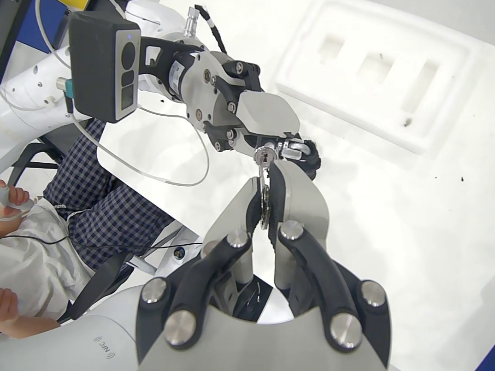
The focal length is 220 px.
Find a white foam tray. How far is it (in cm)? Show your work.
Position in the image: (390, 71)
Edges: (298, 29), (457, 101)
Span in pixels = √((457 - 298)² + (101 - 29)²) = 175 px
Real span ≈ 31.5 cm
Distance from the camera = focal length × real span / span in pixels = 220 × 31.5 / 175 = 39.6 cm
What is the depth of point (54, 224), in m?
0.61
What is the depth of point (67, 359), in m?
0.25
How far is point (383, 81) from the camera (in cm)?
38.6
